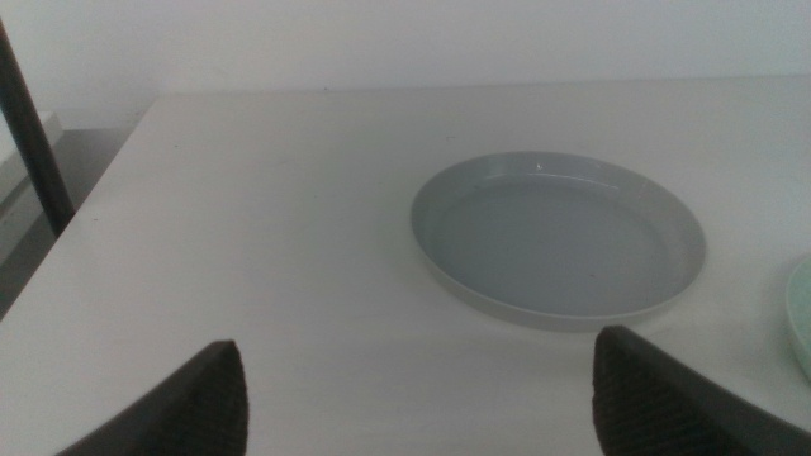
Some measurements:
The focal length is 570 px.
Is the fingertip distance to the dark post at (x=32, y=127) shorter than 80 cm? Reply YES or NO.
YES

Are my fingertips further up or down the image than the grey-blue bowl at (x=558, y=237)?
down

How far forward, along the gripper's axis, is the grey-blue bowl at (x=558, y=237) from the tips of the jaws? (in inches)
about 9.9 in

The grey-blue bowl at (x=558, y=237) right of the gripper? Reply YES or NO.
YES

